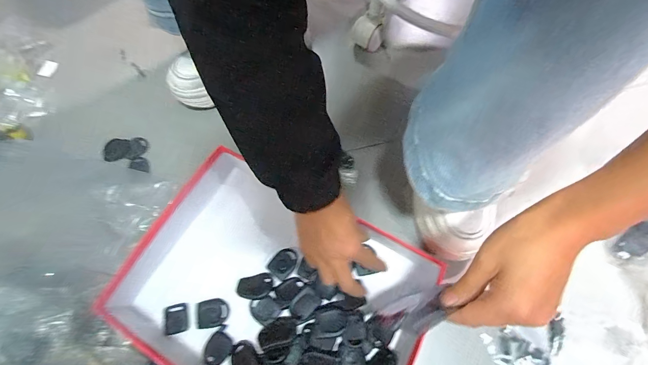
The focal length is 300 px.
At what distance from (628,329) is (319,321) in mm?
367

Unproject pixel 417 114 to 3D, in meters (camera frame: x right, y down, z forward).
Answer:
(0.099, -0.071, 0.310)

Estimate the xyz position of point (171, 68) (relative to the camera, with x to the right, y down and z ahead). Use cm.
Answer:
(-23.2, -17.3, 44.9)

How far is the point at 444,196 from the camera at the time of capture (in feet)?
0.89

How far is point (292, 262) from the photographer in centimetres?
38.7

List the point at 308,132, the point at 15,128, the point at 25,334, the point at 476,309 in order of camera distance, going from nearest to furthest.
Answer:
the point at 476,309 < the point at 308,132 < the point at 25,334 < the point at 15,128

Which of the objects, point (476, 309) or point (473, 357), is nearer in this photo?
point (476, 309)

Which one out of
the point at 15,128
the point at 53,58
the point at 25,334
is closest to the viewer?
the point at 25,334

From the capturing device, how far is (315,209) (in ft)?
0.98

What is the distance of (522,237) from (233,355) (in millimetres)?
329

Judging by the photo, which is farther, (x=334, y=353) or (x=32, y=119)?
(x=32, y=119)

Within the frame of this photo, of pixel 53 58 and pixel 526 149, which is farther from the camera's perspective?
pixel 53 58

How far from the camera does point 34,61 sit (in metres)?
0.52

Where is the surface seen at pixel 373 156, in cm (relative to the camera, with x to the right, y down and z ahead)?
(7.5, -4.0, 45.0)

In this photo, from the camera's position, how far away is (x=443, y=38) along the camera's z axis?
0.49 metres

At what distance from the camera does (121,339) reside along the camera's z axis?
1.142 ft

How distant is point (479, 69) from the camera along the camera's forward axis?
214 millimetres

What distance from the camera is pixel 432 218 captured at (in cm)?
36.8

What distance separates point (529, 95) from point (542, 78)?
1.1cm

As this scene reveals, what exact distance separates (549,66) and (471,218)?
8.64 inches

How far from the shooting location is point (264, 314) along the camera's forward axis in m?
0.36

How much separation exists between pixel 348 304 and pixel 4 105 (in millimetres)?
622

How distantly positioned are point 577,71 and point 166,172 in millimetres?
488
